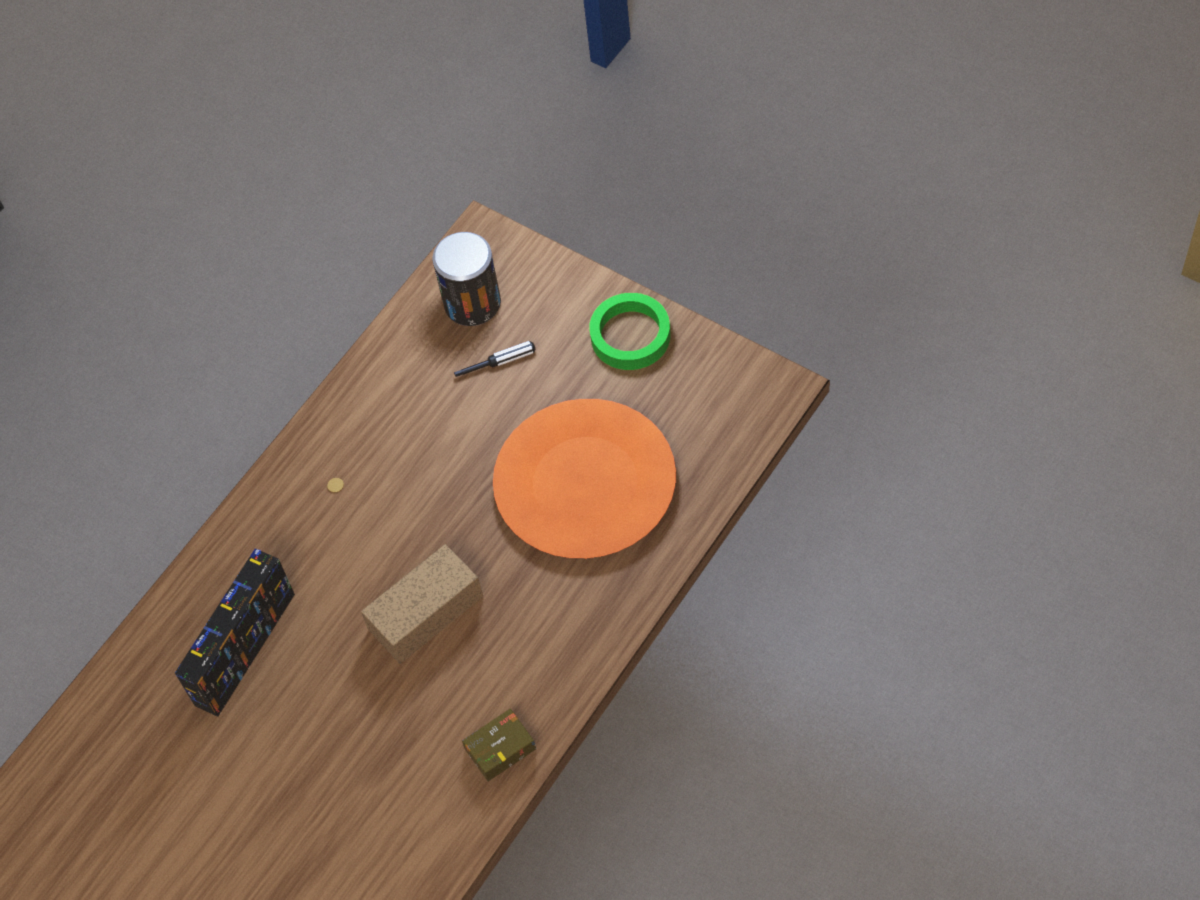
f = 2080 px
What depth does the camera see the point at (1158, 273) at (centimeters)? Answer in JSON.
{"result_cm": 376}
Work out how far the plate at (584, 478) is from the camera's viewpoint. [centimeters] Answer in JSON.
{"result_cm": 254}
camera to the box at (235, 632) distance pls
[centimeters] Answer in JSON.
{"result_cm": 237}
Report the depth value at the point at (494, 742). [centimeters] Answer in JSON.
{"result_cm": 235}
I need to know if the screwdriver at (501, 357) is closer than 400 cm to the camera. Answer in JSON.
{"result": true}
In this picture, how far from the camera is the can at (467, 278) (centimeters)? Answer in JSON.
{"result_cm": 257}
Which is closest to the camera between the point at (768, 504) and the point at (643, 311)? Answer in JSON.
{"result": "point at (643, 311)"}
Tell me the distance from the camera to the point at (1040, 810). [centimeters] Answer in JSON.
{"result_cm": 327}
